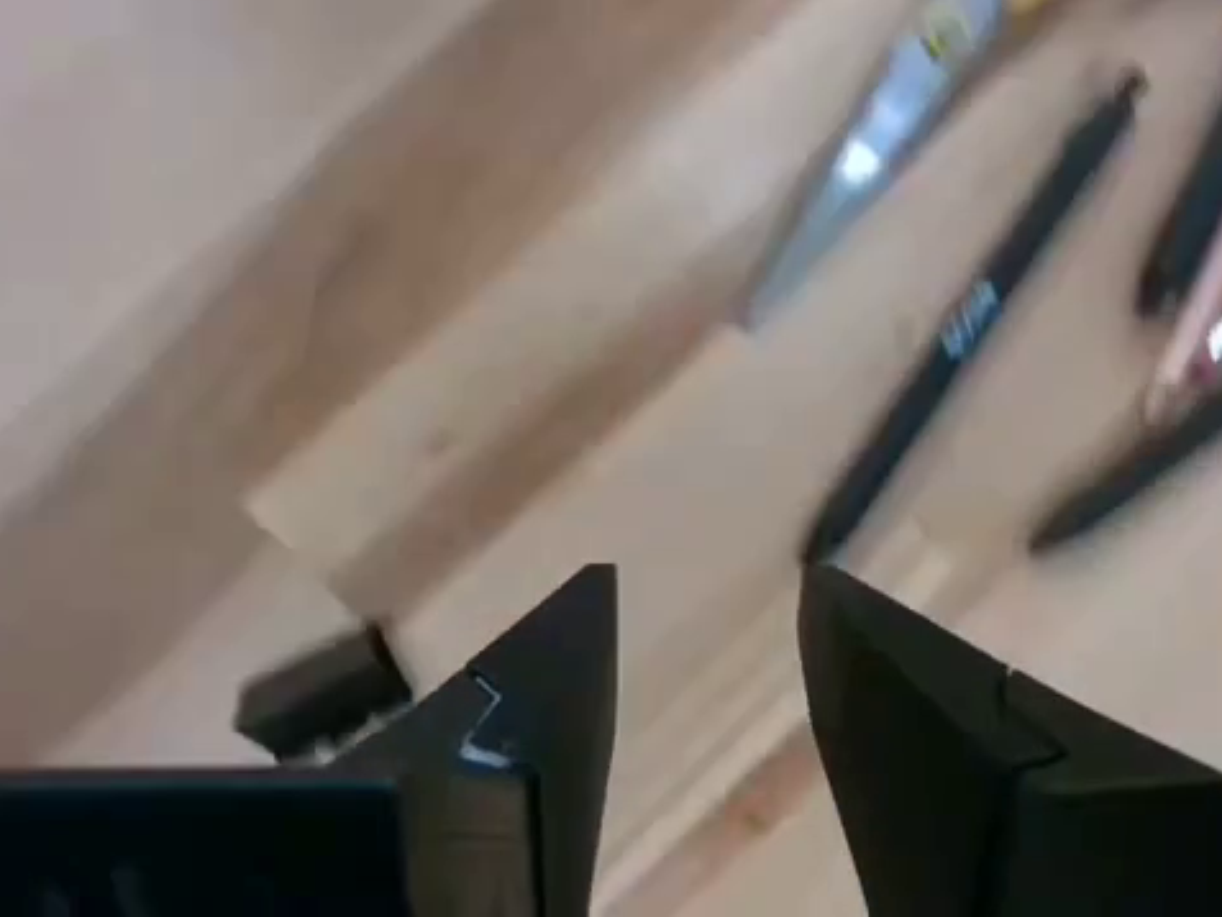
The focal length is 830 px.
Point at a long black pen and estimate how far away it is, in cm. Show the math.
Pixel: (1100, 131)
Edges: (810, 562), (1138, 72)
Span in pixels = √((1138 - 810)² + (562 - 72)²) = 590 px
Physical span ≈ 14.7 cm
Depth = focal length × physical span / span in pixels = 830 × 14.7 / 590 = 20.7 cm
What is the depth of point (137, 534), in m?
0.18
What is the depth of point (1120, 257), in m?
0.21
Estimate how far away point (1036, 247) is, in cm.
20.6
